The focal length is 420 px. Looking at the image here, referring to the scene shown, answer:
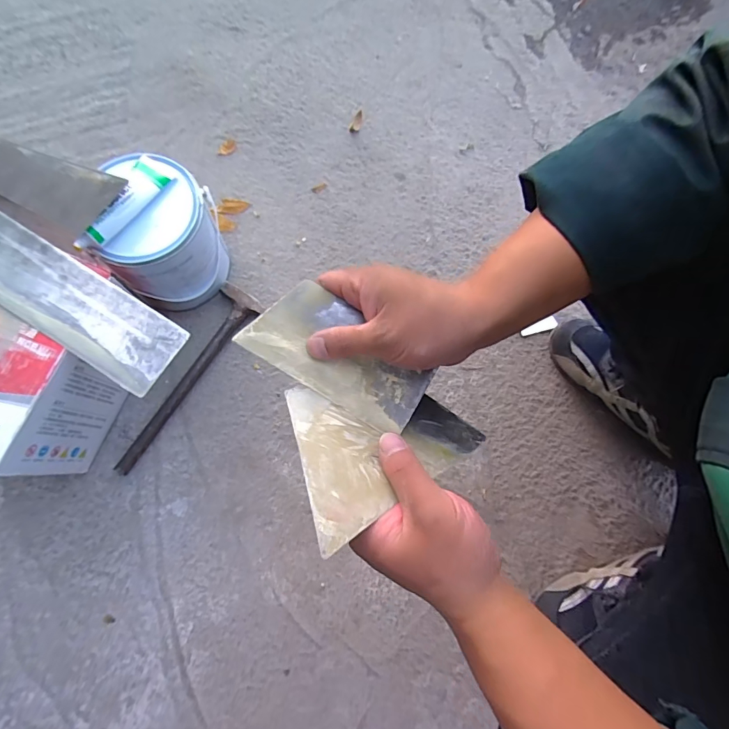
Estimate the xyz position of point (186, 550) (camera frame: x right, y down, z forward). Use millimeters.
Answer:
(-252, 261, 575)

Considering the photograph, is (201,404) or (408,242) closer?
(201,404)

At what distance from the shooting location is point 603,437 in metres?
0.668

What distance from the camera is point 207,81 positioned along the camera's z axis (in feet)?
2.452

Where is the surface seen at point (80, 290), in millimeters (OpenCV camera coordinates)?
(-328, -85, 455)

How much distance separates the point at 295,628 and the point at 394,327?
475mm

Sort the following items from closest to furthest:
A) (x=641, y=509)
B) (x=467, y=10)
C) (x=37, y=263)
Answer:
(x=37, y=263), (x=641, y=509), (x=467, y=10)

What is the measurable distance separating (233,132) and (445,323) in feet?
2.151

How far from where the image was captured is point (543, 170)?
312mm

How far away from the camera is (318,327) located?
0.323 metres

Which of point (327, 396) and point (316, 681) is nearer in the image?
point (327, 396)

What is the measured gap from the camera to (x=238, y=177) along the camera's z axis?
2.334ft

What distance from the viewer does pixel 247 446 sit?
607mm

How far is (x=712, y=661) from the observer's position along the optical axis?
1.102ft

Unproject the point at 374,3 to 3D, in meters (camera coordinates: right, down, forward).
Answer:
(0.016, -0.711, 0.809)

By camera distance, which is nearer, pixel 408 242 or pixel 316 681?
pixel 316 681

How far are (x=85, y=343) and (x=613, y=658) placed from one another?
57.3cm

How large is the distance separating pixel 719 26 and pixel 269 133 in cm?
103.5

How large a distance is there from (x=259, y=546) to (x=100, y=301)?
0.379 meters

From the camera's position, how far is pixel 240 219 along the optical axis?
0.691 m

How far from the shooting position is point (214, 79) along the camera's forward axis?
750 millimetres

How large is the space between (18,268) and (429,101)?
71.6cm

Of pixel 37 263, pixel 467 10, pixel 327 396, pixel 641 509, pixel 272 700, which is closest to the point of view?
pixel 327 396
